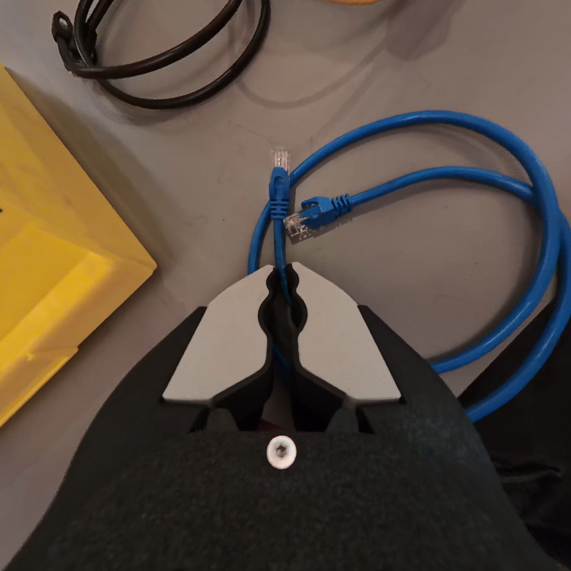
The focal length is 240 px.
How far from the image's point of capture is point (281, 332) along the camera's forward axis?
0.467 feet

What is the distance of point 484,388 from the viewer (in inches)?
4.76

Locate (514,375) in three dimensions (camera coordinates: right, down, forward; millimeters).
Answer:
(107, 42, 112)

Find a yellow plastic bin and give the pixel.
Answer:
(62, 247)

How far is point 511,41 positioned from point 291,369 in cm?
23.1

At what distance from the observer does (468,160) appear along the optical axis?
136 mm

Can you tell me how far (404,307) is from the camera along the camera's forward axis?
132mm

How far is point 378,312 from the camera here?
13.4cm

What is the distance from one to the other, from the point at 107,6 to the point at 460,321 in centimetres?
34.5

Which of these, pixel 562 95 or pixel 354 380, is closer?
pixel 354 380

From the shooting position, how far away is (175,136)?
0.174 metres

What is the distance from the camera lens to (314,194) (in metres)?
0.150

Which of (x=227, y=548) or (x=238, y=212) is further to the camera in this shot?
(x=238, y=212)

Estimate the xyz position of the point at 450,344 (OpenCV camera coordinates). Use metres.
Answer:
(0.086, 0.031, 0.126)

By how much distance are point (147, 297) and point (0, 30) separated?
0.308 metres

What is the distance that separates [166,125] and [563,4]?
0.254 meters

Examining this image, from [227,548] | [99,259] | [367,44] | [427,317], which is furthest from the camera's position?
[367,44]

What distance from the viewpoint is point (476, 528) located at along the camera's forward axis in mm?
40
